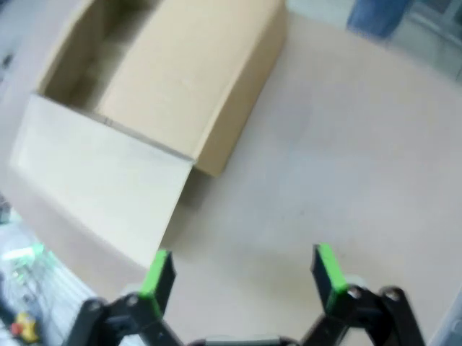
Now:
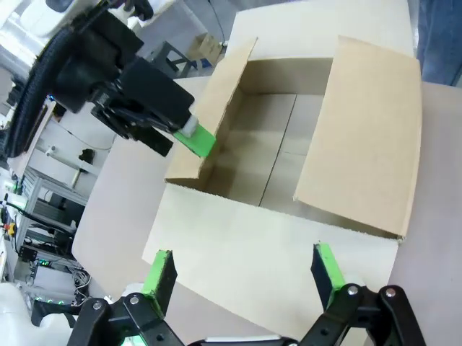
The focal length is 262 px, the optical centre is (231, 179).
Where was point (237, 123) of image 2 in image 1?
[111, 34]
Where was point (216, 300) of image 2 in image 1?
[50, 200]
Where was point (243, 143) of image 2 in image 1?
[109, 54]
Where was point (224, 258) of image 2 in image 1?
[58, 163]
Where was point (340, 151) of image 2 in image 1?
[146, 69]
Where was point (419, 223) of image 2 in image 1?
[250, 152]
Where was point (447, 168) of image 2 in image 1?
[299, 103]
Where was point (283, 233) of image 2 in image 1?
[98, 143]
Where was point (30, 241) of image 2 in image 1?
out of view
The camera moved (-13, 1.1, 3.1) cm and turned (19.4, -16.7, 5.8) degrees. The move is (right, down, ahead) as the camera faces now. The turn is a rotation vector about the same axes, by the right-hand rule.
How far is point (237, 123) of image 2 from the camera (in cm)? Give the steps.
Match in image 1: (111, 34)
Lens distortion: too large to triangulate
Estimated depth ≈ 52.4 cm
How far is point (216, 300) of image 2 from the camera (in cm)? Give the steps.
Match in image 1: (50, 200)
Lens distortion: too large to triangulate
Estimated depth ≈ 30.2 cm
